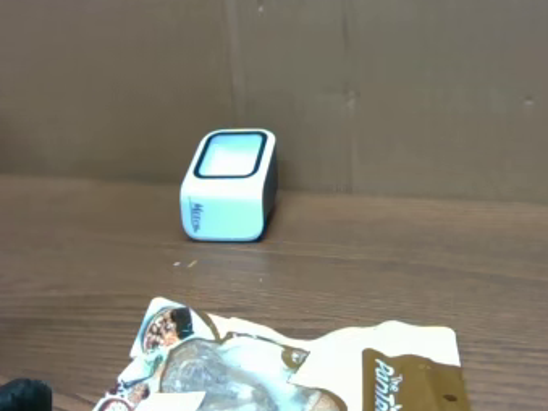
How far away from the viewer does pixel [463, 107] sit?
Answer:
565 mm
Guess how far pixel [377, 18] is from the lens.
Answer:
562 mm
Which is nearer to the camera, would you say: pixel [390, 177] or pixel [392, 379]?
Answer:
pixel [392, 379]
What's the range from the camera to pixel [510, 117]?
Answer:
550 mm
